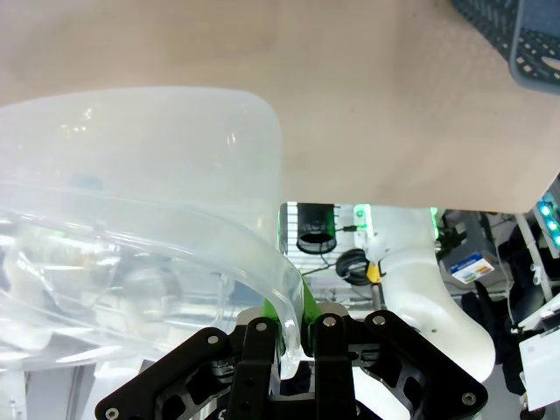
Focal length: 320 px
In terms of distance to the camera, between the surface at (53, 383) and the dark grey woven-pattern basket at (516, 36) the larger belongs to the surface at (53, 383).
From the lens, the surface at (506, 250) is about 199.7 centimeters away.
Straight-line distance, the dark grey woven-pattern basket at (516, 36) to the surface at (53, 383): 365.4 centimeters.
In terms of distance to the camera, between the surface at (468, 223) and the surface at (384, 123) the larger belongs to the surface at (468, 223).
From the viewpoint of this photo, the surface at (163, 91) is 29.4 centimeters away.
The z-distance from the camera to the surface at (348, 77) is 29.5 centimeters.
